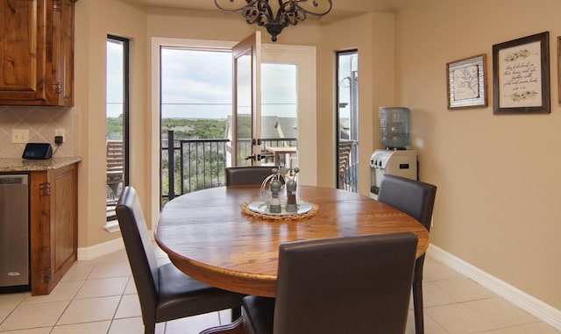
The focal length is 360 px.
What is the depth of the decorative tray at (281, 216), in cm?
179.9
